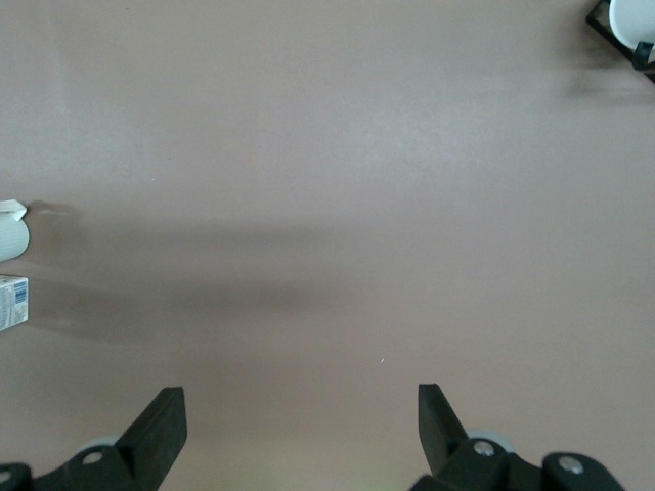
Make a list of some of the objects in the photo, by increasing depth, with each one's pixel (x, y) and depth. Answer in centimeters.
1. white pitcher: [14, 235]; 58.8 cm
2. white carton box: [13, 291]; 60.1 cm

